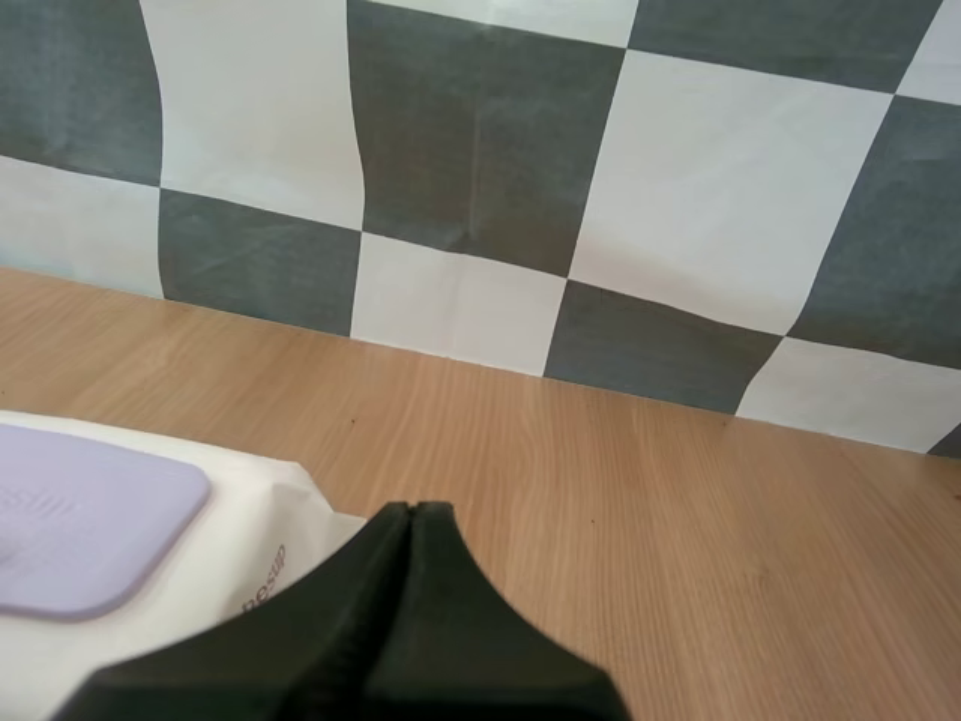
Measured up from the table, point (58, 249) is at 2.1 cm.
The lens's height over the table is 22.7 cm.
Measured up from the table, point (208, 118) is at 13.9 cm.
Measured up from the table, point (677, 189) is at 15.9 cm.
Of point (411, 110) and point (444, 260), point (411, 110) is higher.
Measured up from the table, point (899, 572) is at 0.0 cm.
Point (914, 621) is 0.0 cm above the table.
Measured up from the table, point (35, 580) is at 7.4 cm.
